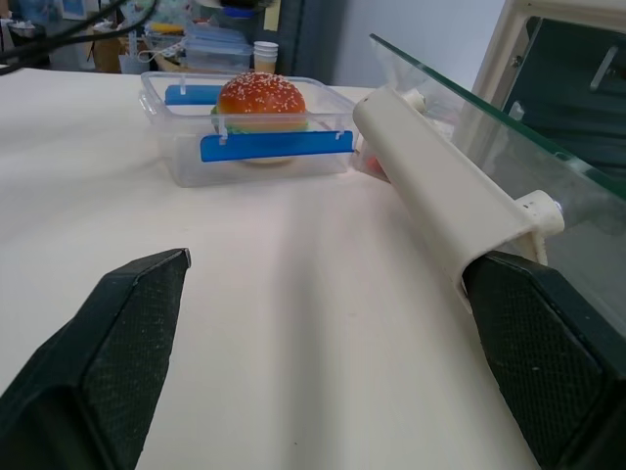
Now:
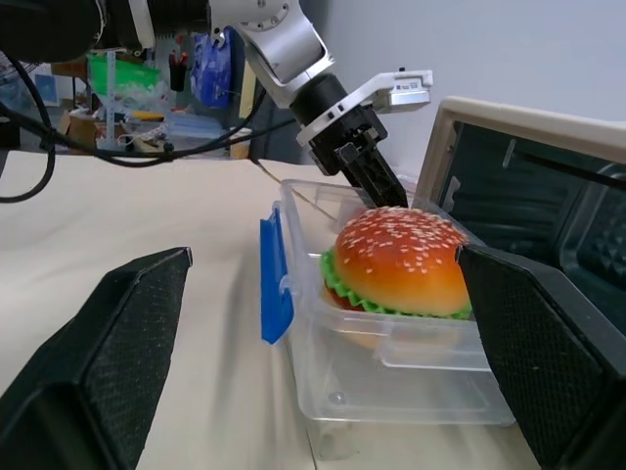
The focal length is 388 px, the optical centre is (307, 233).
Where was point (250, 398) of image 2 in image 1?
[216, 394]
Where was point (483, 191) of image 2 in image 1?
[556, 123]
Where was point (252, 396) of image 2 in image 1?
[219, 391]
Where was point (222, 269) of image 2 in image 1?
[212, 214]
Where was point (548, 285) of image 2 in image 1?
on the gripper
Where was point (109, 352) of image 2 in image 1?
on the gripper
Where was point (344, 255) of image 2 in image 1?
moved
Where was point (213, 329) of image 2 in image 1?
[187, 294]
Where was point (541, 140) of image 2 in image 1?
out of view
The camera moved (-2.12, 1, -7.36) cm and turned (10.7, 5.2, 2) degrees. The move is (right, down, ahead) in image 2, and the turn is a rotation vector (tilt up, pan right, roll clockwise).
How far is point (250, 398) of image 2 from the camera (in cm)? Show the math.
In image 1: (216, 394)
Lens distortion: small
With the camera's turn undone = (216, 394) rotated by (-10.7, -5.2, -2) degrees = (174, 498)
Parallax in y = 498 - 398 = 100 px
Pixels from centre = 498 - 233 = 265 px
Depth = (focal length * move down - pixels from centre * move ahead) / parallax = (388 * 1 - 265 * (-7.36)) / 100 = (388 - (-1950.4)) / 100 = 2338.4 / 100 = 23.4 cm
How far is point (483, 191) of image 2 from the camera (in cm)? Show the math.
In image 1: (556, 123)
Lens distortion: small
With the camera's turn undone = (556, 123) rotated by (-10.7, -5.2, -2) degrees = (499, 194)
Parallax in x = 499 - 483 = 16 px
Pixels from centre = 499 - 307 = 192 px
Depth = (focal length * move right - pixels from centre * move ahead) / parallax = (388 * (-2.12) - 192 * (-7.36)) / 16 = (-822.56 - (-1413.12)) / 16 = 590.56 / 16 = 36.9 cm
